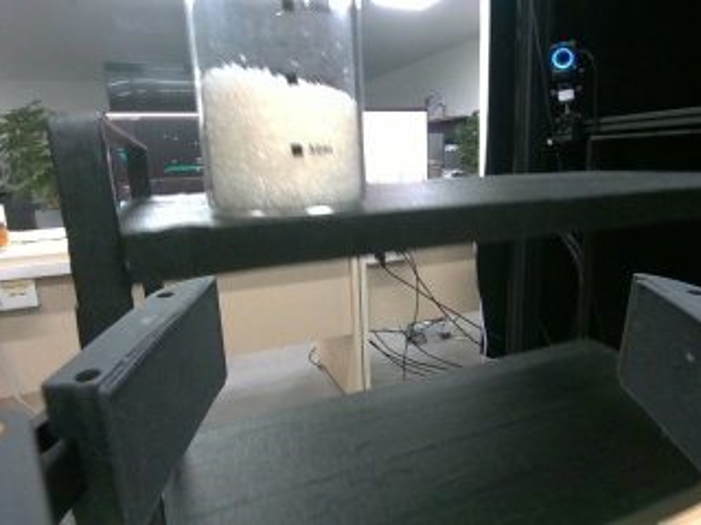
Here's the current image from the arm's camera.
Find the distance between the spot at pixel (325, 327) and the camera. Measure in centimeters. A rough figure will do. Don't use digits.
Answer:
one hundred sixty-two centimetres
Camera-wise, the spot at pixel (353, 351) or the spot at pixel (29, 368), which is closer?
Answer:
the spot at pixel (29, 368)
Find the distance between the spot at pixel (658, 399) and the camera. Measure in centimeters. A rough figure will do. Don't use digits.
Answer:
nine centimetres
